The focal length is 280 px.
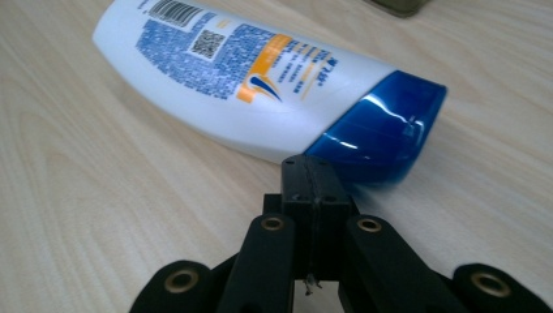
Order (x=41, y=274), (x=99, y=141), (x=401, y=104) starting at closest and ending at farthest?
(x=401, y=104), (x=41, y=274), (x=99, y=141)

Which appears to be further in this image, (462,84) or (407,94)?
(462,84)

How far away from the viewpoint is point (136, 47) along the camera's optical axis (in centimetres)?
13.4

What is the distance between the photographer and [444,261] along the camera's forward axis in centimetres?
10.7

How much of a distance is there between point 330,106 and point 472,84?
0.09 meters

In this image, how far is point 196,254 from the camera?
0.392 ft

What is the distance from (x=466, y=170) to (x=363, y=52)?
0.265 ft

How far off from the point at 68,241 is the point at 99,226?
0.01 m

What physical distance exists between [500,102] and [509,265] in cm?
7.5

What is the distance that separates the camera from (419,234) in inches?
4.42

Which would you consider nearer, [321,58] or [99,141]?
[321,58]

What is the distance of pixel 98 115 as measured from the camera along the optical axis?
0.16m

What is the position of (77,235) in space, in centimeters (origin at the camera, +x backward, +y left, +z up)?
(-13.0, 9.2, -3.7)

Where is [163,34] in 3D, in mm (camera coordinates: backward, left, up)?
(-129, 51, 56)

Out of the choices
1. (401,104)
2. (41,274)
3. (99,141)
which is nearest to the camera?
(401,104)

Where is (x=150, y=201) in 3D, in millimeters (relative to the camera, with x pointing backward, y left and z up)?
(-133, 59, -21)

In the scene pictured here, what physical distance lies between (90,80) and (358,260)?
0.19 m

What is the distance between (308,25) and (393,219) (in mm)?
124

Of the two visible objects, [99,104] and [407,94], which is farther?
[99,104]

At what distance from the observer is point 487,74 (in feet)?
0.47

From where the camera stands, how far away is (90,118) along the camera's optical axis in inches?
6.36

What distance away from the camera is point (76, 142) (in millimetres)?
155

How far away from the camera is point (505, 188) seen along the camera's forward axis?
0.12 metres
